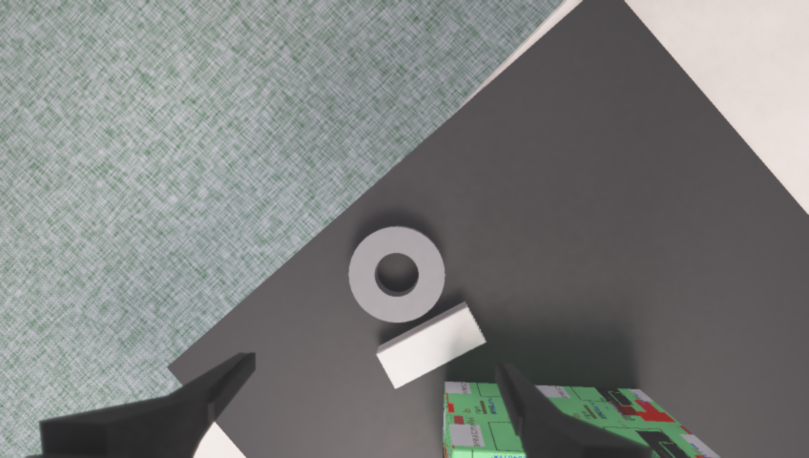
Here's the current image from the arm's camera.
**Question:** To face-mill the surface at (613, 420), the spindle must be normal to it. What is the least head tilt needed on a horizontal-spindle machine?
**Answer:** 0°

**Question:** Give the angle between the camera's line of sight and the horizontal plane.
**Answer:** 86°

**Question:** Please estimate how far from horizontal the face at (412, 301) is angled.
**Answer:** 0°

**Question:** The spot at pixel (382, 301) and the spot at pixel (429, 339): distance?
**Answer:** 0.044 m

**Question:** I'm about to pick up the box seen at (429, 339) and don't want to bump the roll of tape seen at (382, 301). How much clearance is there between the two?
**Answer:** 0.009 m

